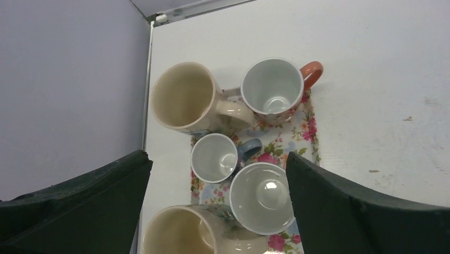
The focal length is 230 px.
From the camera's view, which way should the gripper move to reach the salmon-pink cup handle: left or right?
Right.
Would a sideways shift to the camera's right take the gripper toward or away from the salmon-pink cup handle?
Toward.
